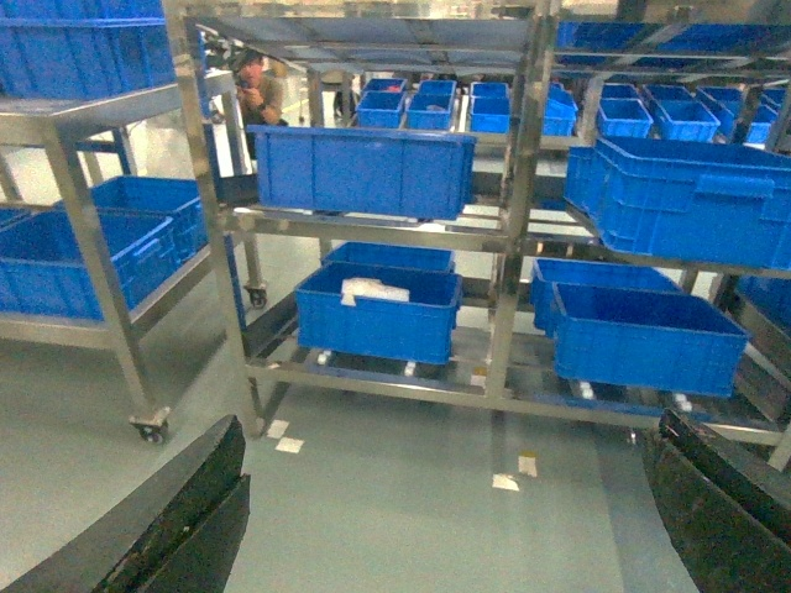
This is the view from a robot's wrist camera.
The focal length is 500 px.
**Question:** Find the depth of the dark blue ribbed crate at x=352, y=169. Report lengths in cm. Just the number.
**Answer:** 103.9

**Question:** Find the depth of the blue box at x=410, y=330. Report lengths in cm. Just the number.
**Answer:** 127.4

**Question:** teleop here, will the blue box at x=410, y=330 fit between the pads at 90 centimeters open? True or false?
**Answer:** true

